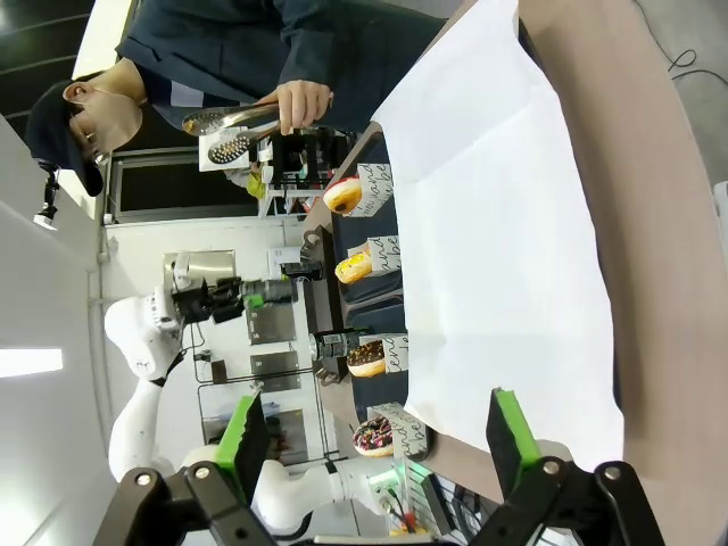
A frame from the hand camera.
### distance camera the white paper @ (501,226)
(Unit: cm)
About 38.6 centimeters from the camera.

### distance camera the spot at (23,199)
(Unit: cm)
About 220.3 centimeters from the camera.

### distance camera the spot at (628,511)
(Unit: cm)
About 7.0 centimeters from the camera.

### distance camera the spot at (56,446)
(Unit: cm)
About 234.1 centimeters from the camera.

